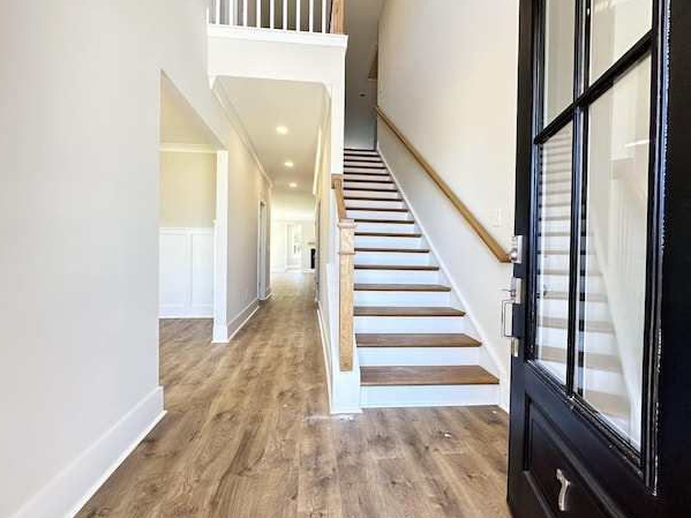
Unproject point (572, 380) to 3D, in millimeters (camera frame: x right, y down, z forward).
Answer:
(573, 306, 870)

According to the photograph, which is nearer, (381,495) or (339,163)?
(381,495)

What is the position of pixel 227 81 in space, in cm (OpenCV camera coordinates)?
(-104, -157, 296)

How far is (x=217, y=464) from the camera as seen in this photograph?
160cm

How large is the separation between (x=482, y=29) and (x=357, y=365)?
2.54m

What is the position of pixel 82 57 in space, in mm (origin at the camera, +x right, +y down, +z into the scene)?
(-1048, -803, 1323)

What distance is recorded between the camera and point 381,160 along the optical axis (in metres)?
5.71

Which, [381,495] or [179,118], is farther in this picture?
[179,118]

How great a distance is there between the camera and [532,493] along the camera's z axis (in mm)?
1073

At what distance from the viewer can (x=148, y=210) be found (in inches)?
73.8

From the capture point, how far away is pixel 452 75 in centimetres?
300

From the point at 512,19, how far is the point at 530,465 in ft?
7.99

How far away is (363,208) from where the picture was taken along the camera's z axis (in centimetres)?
401

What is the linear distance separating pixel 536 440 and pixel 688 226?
808mm

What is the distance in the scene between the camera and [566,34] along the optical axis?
92cm

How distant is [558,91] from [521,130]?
186 mm

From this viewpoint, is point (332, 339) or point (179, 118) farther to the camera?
point (179, 118)

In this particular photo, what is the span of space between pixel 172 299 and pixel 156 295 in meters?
3.12

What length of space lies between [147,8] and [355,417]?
102 inches

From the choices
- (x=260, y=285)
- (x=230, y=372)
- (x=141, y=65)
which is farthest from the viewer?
(x=260, y=285)

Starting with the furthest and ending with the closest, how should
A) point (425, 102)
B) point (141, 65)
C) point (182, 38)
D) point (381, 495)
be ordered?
point (425, 102) → point (182, 38) → point (141, 65) → point (381, 495)

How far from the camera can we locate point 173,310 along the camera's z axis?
4817 millimetres

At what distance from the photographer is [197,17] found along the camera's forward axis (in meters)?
2.60
